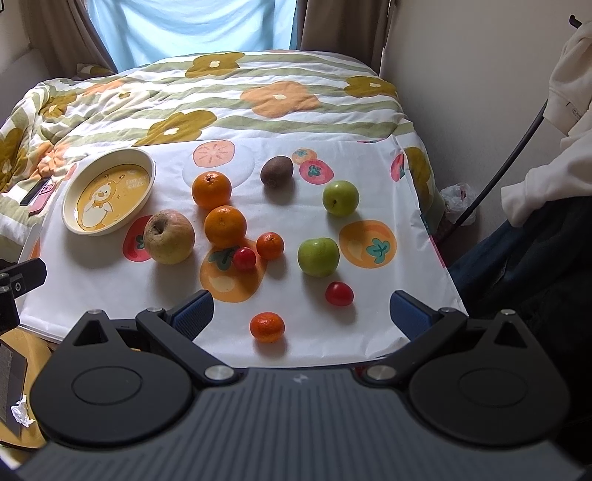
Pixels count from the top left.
the kiwi physical width: 0.050 m.
the kiwi at x=277, y=171–the wrinkled yellow apple at x=168, y=237 distance: 0.196 m.
more remote of the kiwi and the wrinkled yellow apple: The kiwi.
